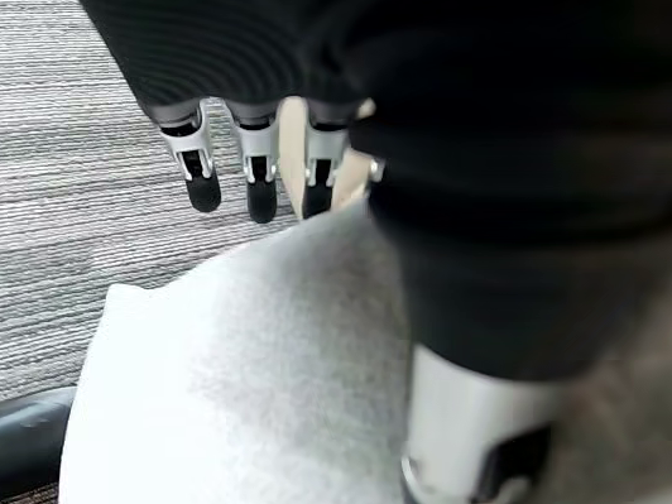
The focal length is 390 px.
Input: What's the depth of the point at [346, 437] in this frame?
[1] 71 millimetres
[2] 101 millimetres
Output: 2
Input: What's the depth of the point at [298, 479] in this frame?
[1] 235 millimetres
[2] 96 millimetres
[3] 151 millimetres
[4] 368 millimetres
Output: 2
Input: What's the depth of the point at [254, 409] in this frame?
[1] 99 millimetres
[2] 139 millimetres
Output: 1
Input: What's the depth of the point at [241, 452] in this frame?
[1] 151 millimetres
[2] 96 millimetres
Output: 2
